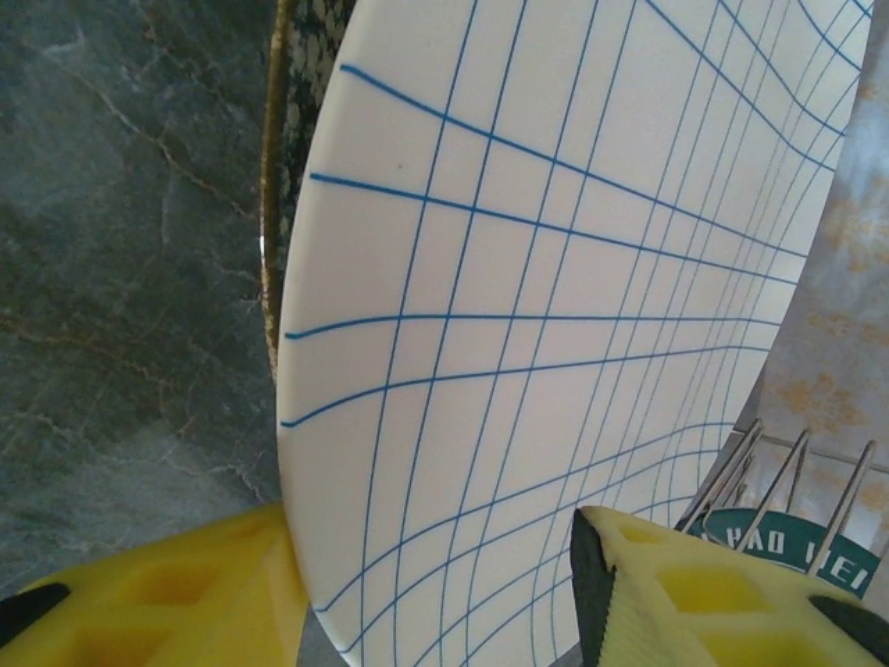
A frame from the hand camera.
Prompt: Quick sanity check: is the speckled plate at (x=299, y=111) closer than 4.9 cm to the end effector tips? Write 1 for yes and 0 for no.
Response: 0

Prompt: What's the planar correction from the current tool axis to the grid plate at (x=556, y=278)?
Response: right: 2.6 cm, then up: 2.7 cm

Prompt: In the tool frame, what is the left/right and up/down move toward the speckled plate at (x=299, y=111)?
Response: left: 2.1 cm, then up: 6.7 cm

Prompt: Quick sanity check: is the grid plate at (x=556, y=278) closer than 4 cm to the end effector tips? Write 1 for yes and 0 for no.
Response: 0

